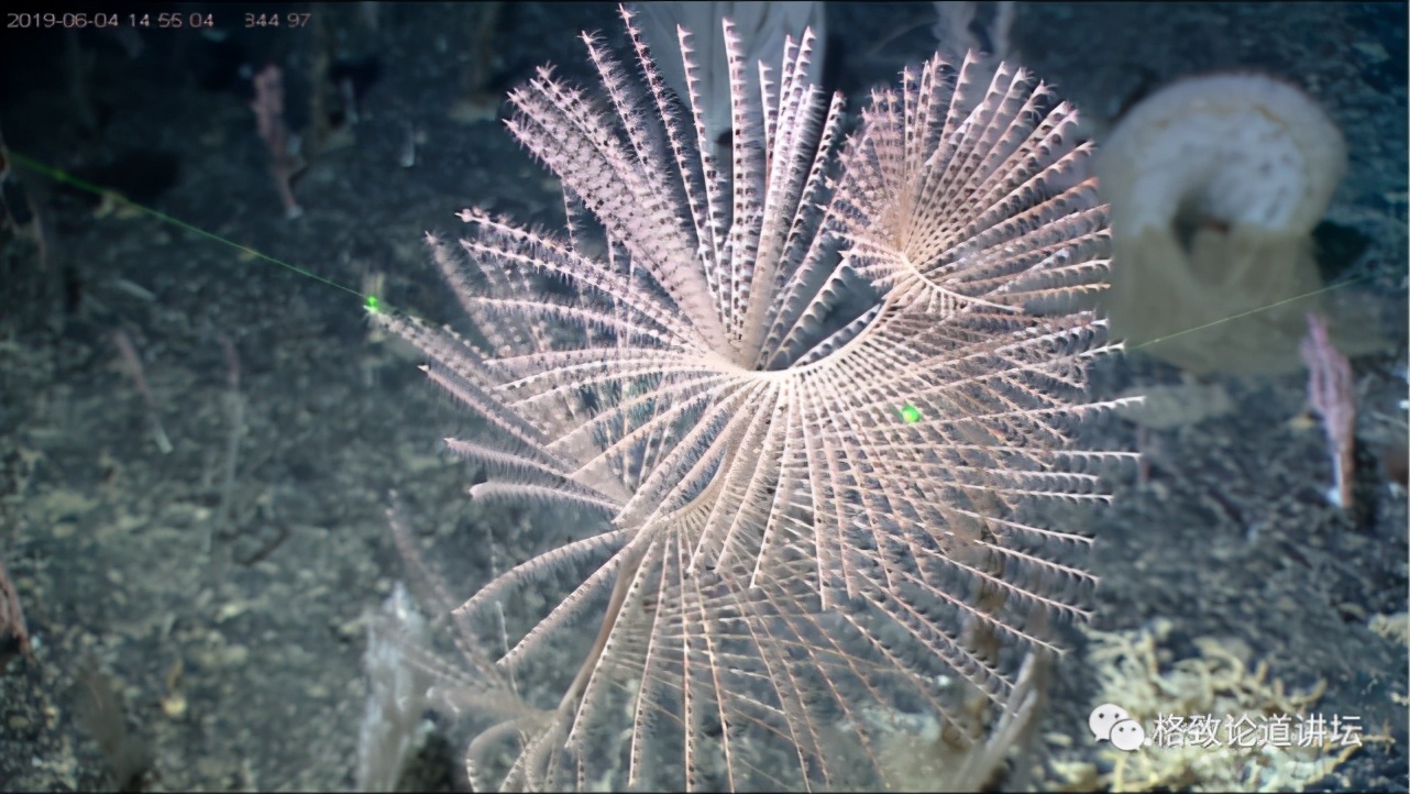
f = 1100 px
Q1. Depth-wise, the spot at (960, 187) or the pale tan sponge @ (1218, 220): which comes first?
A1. spot at (960, 187)

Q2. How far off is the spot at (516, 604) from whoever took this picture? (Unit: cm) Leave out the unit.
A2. 79.1

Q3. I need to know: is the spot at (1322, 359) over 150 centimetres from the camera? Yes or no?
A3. no

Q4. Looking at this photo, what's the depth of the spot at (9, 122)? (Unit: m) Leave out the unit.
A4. 0.788

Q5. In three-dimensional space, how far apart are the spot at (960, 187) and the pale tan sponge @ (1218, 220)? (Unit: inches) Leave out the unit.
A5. 11.3

